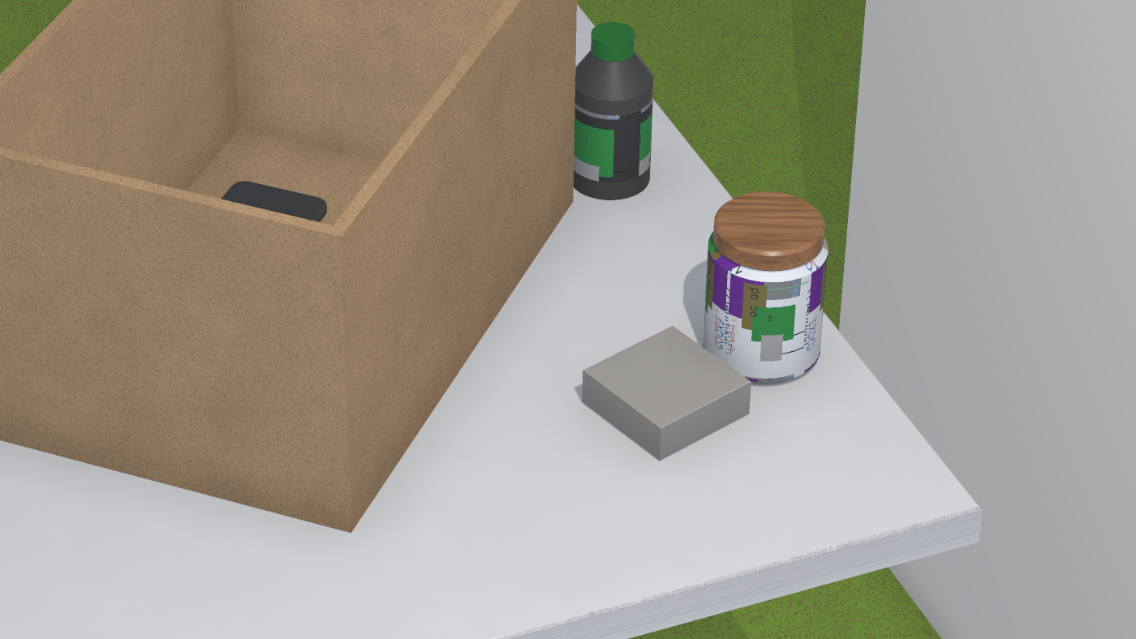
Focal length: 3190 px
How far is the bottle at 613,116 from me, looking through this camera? 2.18 metres.
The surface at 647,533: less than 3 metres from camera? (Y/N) Y.
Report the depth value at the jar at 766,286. 2.00 metres.
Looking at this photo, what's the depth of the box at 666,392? 2.00 metres.
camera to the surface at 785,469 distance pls 1.99 metres.
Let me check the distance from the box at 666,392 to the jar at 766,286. 0.09 metres.
